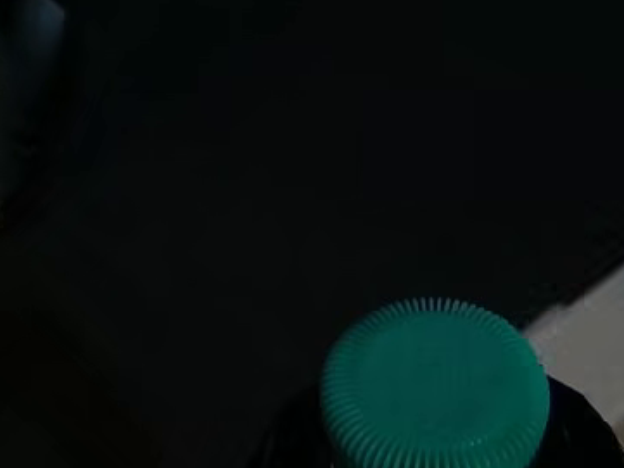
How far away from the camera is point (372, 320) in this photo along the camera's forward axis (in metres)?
0.092

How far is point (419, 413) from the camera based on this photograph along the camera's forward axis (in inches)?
3.13

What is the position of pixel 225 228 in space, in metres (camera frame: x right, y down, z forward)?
(-0.067, -0.003, 0.559)

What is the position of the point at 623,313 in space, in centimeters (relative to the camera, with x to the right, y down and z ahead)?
(28.0, 7.1, 60.6)

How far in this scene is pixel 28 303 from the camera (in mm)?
559

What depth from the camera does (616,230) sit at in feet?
1.936

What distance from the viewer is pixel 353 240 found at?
56.8 centimetres

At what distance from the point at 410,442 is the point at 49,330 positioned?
53.6cm

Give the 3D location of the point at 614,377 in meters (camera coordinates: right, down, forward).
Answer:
(0.278, 0.132, 0.617)

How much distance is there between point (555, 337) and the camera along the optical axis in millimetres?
603

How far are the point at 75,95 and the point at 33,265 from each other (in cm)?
13.4

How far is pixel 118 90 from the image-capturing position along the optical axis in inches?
21.01

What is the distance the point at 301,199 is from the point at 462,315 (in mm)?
471

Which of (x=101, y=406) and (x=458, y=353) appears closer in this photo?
(x=458, y=353)

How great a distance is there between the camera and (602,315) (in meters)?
0.604

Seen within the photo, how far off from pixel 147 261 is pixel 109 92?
0.130 metres

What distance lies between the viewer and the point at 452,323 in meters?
0.090

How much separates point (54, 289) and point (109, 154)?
11.5cm
